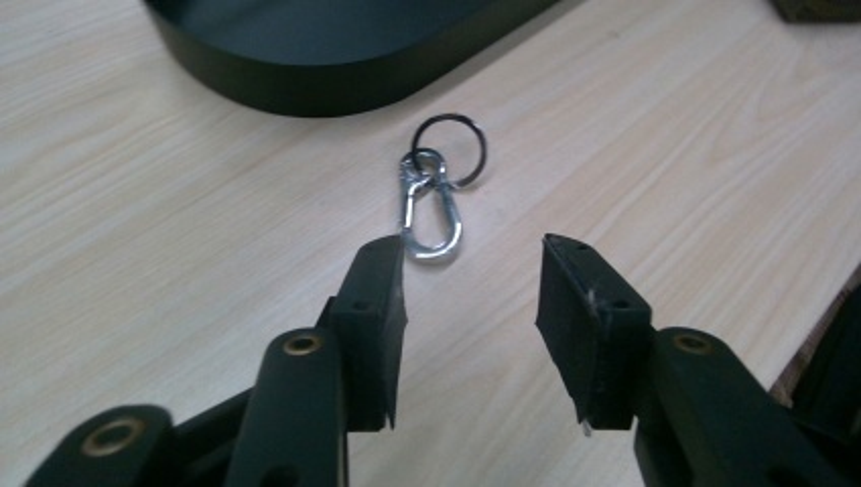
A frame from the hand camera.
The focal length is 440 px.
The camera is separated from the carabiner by 17.6 centimeters.
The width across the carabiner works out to 1.9 centimeters.
